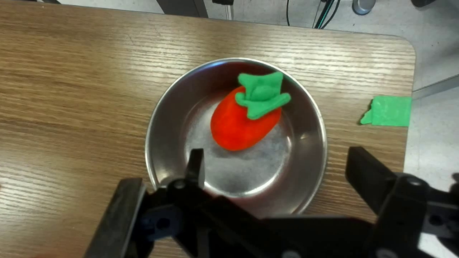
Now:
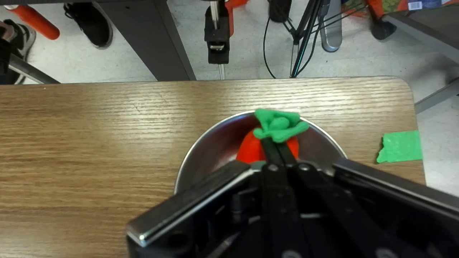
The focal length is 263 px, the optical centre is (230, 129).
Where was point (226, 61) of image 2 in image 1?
[231, 3]
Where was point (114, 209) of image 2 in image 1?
[101, 133]
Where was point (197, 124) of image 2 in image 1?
[187, 62]
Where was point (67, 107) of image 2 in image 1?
[63, 29]
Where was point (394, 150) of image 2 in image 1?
[381, 114]
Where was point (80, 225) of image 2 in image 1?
[70, 143]
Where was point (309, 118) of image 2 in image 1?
[301, 70]
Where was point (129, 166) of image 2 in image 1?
[118, 95]
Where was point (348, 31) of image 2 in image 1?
out of view
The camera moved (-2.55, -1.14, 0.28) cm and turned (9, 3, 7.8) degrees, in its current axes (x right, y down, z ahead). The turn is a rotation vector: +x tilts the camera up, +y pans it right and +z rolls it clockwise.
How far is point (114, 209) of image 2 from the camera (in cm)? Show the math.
Same point in image 1: (101, 133)
Lens distortion: small
With the camera's turn undone = (101, 133) rotated by (-9, -3, -7.8) degrees = (85, 195)
Shift in x = 85 − 114 = -29 px
Pixels from centre = 85 − 230 = -145 px
Depth = (focal length × move right − pixels from centre × move ahead) / shift = (263 × (-2.55) − (-145) × 0.28) / (-29) = (-670.65 − (-40.6)) / (-29) = -630.05 / (-29) = 21.7 cm
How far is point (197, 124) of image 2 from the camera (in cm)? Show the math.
Same point in image 1: (187, 62)
Lens distortion: small
With the camera's turn undone = (187, 62) rotated by (-9, -3, -7.8) degrees = (168, 111)
Shift in x = 168 − 197 = -29 px
Pixels from centre = 168 − 230 = -62 px
Depth = (focal length × move right − pixels from centre × move ahead) / shift = (263 × (-2.55) − (-62) × 0.28) / (-29) = (-670.65 − (-17.36)) / (-29) = -653.29 / (-29) = 22.5 cm
